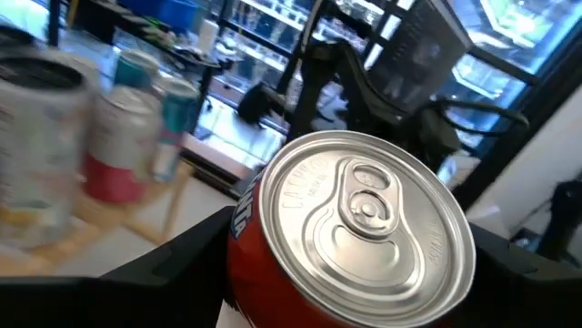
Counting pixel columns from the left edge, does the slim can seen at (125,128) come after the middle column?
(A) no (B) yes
A
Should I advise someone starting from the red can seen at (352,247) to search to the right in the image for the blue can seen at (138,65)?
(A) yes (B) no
B
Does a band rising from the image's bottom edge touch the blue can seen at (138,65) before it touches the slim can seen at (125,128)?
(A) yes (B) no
B
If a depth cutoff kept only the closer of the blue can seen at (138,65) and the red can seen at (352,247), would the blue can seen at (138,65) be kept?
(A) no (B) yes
A
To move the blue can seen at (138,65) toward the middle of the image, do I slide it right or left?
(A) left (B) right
B
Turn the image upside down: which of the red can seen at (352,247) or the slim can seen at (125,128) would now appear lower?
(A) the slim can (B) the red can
A
